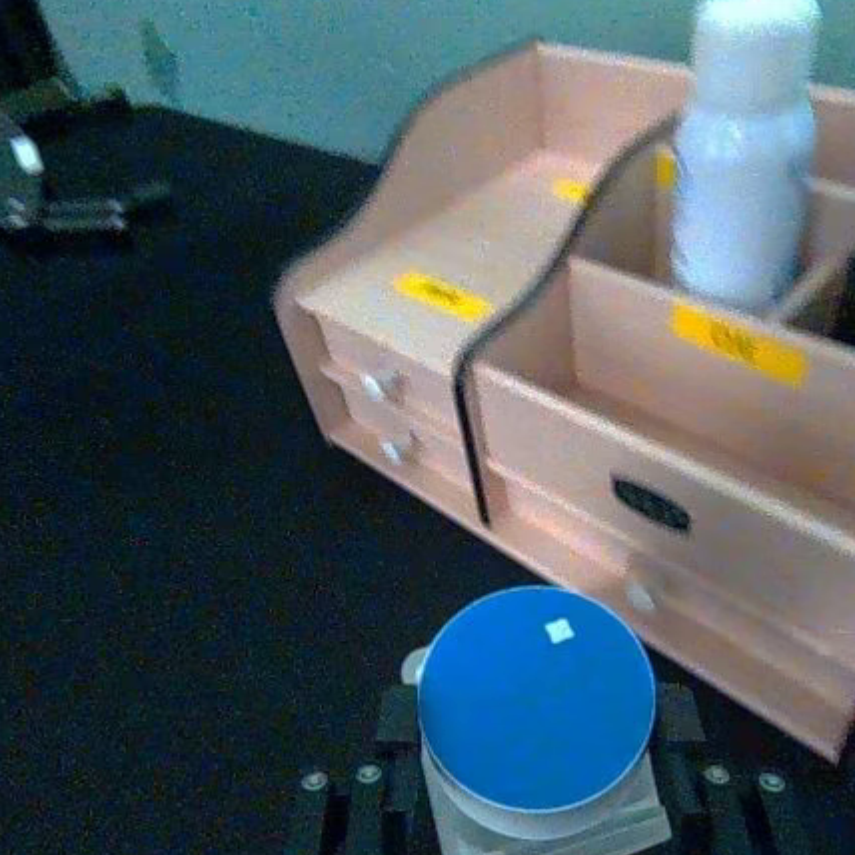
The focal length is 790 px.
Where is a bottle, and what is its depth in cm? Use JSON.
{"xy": [748, 130], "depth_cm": 23.9}
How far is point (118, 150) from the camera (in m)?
0.739
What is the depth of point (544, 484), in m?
0.300
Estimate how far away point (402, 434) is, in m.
0.363
